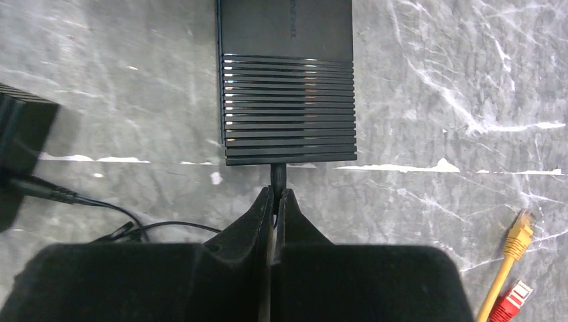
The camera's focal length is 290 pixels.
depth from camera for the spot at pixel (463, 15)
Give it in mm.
Roughly 201mm from the viewpoint.
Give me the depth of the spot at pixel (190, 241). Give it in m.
Depth: 0.176m.
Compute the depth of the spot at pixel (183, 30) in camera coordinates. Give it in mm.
It's 155mm away.
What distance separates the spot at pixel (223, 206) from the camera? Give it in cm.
About 17.3cm from the camera.
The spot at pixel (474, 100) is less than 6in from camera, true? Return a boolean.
false
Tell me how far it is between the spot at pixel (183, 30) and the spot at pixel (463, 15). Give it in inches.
Around 7.3in, point to point.
